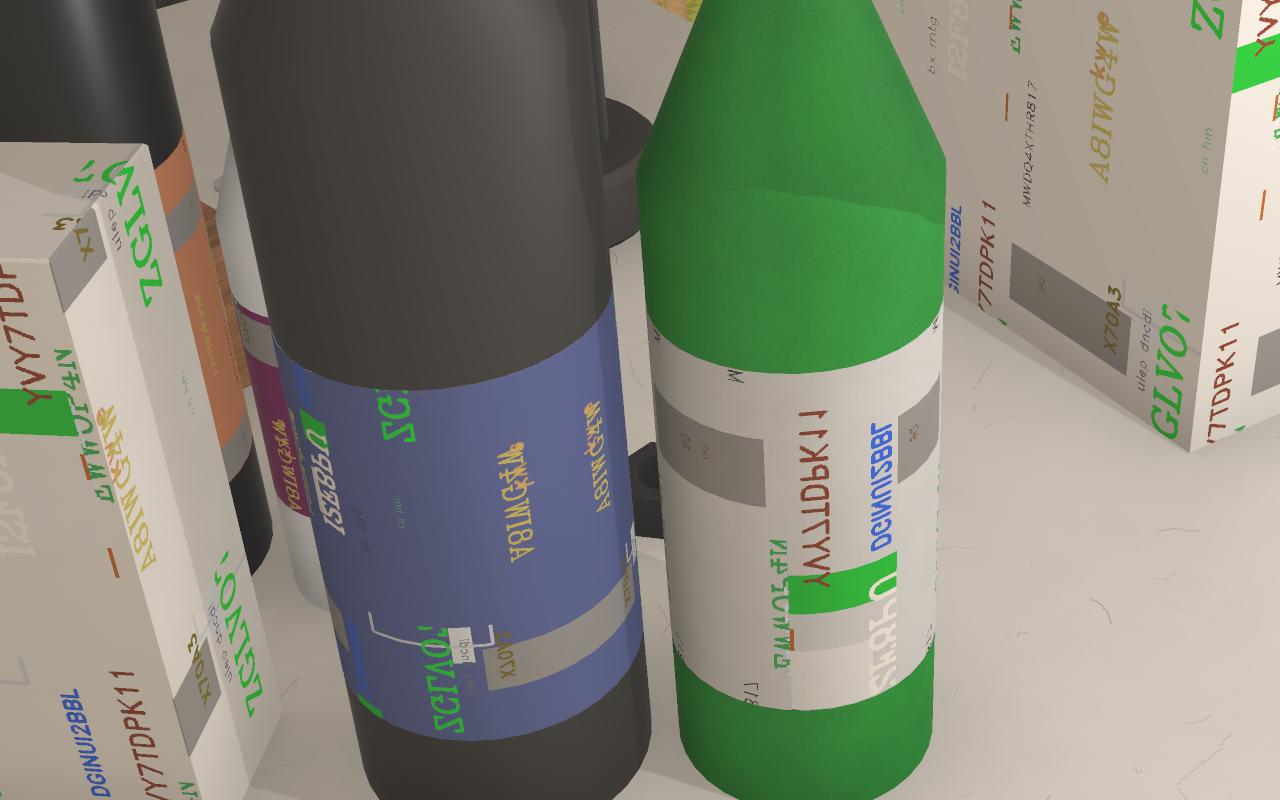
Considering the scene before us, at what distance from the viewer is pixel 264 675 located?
1.868 ft

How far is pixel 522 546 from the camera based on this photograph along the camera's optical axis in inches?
18.90

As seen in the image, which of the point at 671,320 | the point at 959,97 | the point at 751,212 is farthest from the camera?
the point at 959,97

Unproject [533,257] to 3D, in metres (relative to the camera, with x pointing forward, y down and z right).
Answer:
(0.440, -0.033, -0.025)

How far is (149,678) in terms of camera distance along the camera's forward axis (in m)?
0.501

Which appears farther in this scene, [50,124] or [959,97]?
[959,97]

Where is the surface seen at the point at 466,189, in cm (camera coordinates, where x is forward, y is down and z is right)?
(42.2, -4.7, -3.9)

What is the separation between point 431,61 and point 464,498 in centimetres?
11.5

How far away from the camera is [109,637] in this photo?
495 mm

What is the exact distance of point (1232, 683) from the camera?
1.864 feet

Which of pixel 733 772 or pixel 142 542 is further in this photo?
pixel 733 772

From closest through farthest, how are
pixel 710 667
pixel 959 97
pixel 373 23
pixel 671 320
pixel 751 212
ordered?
pixel 373 23 < pixel 751 212 < pixel 671 320 < pixel 710 667 < pixel 959 97

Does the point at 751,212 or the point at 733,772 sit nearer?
the point at 751,212

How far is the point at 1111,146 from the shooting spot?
0.645 meters

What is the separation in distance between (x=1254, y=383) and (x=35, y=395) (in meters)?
0.417

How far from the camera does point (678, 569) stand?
0.514 metres

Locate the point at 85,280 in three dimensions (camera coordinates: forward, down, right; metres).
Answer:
(0.446, -0.028, -0.131)

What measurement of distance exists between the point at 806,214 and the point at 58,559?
0.689 ft

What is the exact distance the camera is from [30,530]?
0.478 metres

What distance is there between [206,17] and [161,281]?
0.613 metres

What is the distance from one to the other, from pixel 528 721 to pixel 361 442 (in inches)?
3.90

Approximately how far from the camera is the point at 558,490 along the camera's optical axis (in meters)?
0.478

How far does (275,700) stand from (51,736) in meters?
0.077
